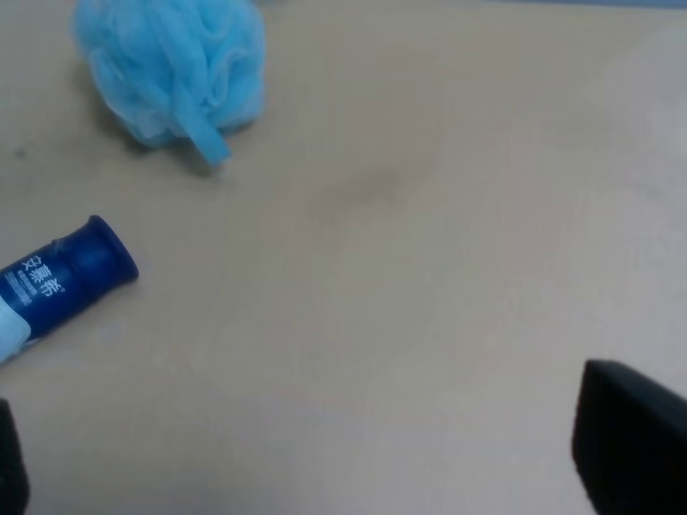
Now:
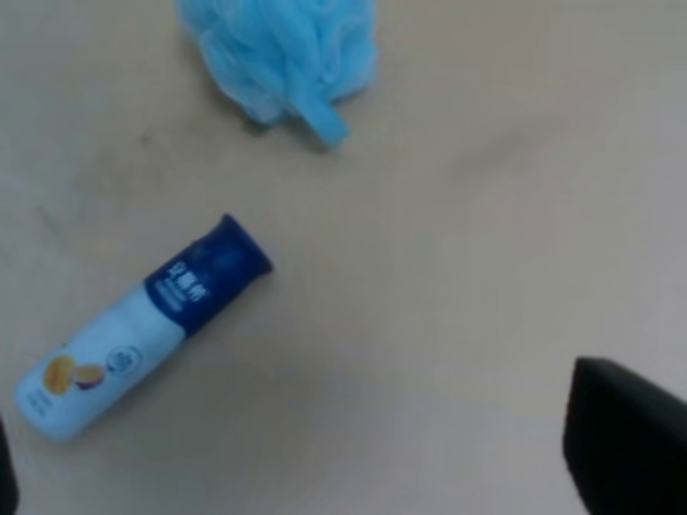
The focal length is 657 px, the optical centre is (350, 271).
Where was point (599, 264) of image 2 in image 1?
[458, 289]
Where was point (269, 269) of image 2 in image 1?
[135, 275]
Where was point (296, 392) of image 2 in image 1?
[149, 399]
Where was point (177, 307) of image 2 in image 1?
[26, 300]
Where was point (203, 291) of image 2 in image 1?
[57, 286]
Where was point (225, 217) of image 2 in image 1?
[93, 217]
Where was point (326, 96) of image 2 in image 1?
[212, 119]
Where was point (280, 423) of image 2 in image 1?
[127, 431]
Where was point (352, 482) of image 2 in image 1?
[199, 491]
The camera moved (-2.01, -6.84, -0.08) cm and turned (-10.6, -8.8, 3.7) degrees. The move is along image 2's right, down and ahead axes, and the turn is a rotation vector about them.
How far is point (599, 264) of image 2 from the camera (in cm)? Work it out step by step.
Match in image 1: (458, 289)
Lens distortion: small
Corrected for the turn = (458, 289) rotated by (10.6, 8.8, -3.7) degrees = (565, 154)
Parallax in y = 154 - 264 = -110 px
Pixels from centre = 154 - 271 = -117 px
Depth = (focal length * move down - pixels from centre * move ahead) / parallax = (657 * (-6.84) - (-117) * (-0.08)) / (-110) = (-4493.88 - 9.36) / (-110) = -4503.24 / (-110) = 40.9 cm
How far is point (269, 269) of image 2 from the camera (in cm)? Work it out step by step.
Match in image 1: (135, 275)
Lens distortion: small
Corrected for the turn = (135, 275) rotated by (10.6, 8.8, -3.7) degrees = (237, 165)
Parallax in y = 165 - 269 = -104 px
Pixels from centre = 165 - 271 = -106 px
Depth = (focal length * move down - pixels from centre * move ahead) / parallax = (657 * (-6.84) - (-106) * (-0.08)) / (-104) = (-4493.88 - 8.48) / (-104) = -4502.36 / (-104) = 43.3 cm
